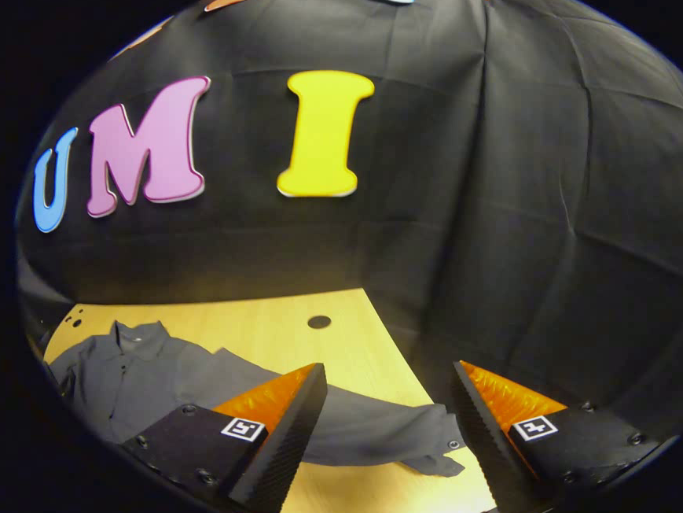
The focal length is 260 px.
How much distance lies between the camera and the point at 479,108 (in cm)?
46.2

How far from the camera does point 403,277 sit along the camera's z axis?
2.137 ft

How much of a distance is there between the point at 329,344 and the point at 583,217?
0.558 meters

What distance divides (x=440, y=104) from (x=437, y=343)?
0.707 m

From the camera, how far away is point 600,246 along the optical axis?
0.260 meters

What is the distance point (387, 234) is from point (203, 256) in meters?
0.453

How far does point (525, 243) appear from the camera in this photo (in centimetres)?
40.2

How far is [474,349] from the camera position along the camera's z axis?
0.511m

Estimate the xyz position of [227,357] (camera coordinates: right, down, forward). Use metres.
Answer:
(-0.218, 0.205, 0.398)

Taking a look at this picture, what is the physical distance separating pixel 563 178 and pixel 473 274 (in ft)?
1.043

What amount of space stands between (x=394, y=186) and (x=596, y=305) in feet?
1.700

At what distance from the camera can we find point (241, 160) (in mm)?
444

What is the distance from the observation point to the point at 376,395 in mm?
334

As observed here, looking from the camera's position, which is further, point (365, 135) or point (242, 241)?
point (242, 241)

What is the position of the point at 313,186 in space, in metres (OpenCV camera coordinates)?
(-0.061, -0.164, 0.509)

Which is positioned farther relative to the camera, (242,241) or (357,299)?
(357,299)

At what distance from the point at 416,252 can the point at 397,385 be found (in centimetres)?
38.5

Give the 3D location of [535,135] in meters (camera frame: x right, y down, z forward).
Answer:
(0.379, -0.289, 0.342)

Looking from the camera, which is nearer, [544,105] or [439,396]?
[544,105]

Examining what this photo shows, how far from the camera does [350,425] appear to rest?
0.883 feet

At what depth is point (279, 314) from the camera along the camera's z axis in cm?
57.4
